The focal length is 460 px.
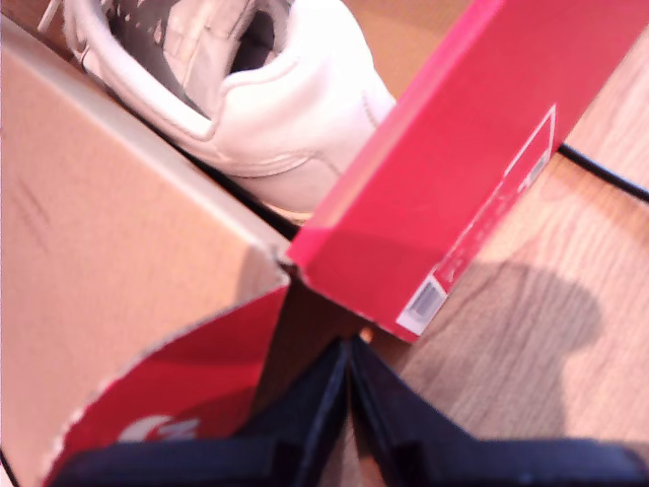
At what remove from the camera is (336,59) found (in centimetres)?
13.5

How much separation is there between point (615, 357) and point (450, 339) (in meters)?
0.056

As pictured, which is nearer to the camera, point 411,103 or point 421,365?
point 411,103

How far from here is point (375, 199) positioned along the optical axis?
88 mm

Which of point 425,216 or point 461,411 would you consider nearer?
point 425,216

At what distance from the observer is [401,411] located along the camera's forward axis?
0.289 feet

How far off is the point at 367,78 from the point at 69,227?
0.099m

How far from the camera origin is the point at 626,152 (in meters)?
0.183

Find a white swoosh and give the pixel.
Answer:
[143, 428]

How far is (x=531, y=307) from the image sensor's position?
0.581 ft

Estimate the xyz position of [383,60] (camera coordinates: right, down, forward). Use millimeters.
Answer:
(25, -100, 239)

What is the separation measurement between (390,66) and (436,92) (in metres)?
0.165

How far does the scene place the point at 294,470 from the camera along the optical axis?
6.7cm

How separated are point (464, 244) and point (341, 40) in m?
0.075

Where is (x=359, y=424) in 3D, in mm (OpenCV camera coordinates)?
(6, 41, 109)

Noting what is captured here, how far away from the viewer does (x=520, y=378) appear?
17.0 cm

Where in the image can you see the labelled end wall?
(456, 163)

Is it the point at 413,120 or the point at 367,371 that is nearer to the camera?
the point at 413,120

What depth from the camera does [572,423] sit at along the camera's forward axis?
0.160m
